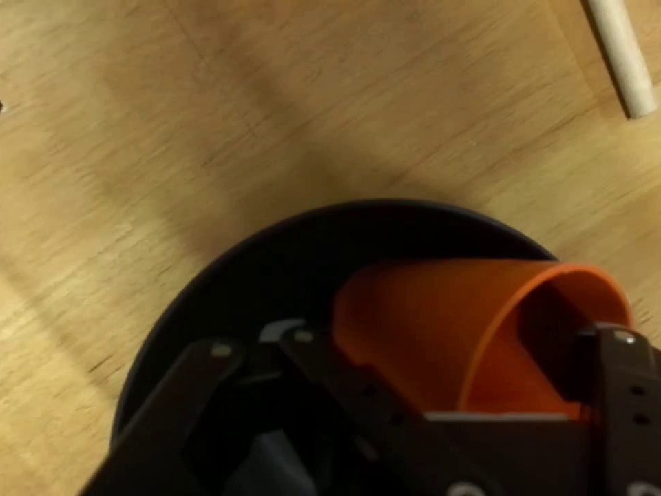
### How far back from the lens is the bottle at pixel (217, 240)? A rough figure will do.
I can't spot any bottle.

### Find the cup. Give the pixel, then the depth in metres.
(421, 317), 0.15 m

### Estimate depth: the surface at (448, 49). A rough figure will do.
0.21 m.

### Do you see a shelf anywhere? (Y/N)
N.

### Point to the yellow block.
I can't answer that: there isn't a yellow block in the photo.

